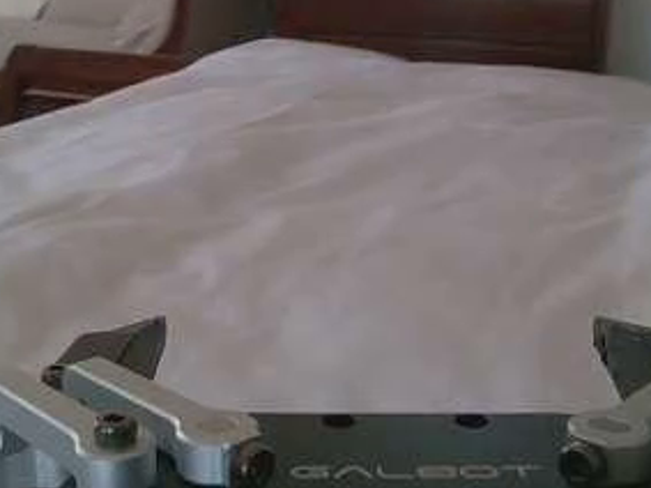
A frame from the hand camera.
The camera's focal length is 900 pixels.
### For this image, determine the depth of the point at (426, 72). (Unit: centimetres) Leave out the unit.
129

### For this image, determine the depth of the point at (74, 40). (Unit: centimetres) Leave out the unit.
329

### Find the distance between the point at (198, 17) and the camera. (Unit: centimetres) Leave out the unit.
304

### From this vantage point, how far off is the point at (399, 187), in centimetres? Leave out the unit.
75

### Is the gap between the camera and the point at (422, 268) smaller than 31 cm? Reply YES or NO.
NO

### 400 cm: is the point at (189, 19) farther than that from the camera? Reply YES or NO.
NO

